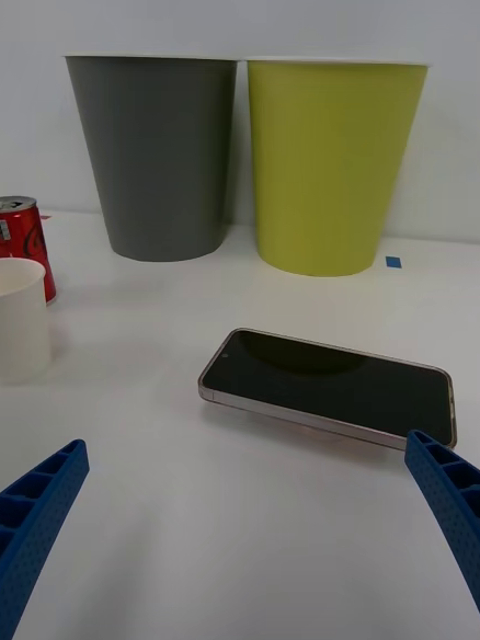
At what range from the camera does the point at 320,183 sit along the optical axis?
0.463 m

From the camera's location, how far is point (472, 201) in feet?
2.004

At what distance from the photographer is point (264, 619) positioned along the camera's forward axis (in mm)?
196

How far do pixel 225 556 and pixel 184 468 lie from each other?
0.064 metres

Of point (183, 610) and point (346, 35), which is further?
point (346, 35)

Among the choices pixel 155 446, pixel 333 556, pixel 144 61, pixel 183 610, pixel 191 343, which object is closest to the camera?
pixel 183 610

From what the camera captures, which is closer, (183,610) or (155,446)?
(183,610)

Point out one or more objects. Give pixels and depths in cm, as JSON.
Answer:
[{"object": "can", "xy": [18, 243], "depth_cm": 40.2}, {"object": "phone", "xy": [328, 385], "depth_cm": 28.4}]

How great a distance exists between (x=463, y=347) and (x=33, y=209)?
0.426m

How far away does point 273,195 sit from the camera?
499 mm

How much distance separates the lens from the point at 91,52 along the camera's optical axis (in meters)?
0.602

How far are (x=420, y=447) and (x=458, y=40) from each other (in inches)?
22.74

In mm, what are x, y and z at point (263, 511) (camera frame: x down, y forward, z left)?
(110, 245, -14)

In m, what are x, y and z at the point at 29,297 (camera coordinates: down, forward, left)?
(-0.016, 0.316, 0.155)

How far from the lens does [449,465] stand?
125mm

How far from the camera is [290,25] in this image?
0.541 meters

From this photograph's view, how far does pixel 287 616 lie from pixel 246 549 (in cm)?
3.8

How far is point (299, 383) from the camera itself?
0.935ft
